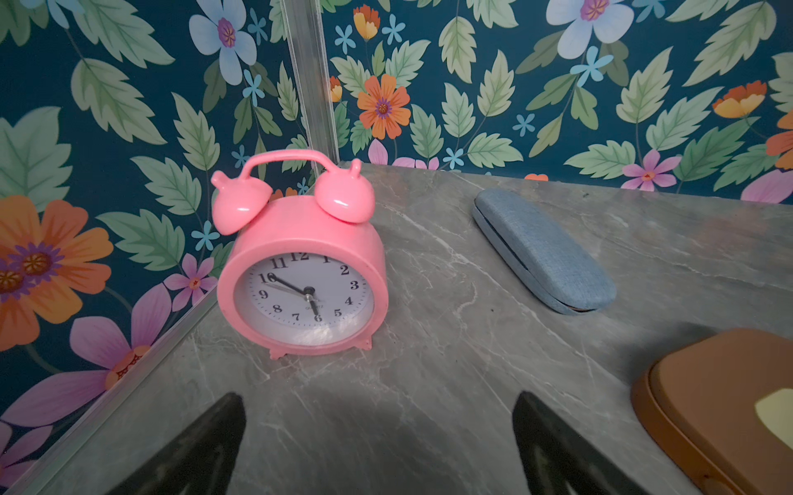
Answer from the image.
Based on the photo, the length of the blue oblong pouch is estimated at 15.4 centimetres.
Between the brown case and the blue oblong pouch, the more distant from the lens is the blue oblong pouch.
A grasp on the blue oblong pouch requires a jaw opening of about 5.9 centimetres.
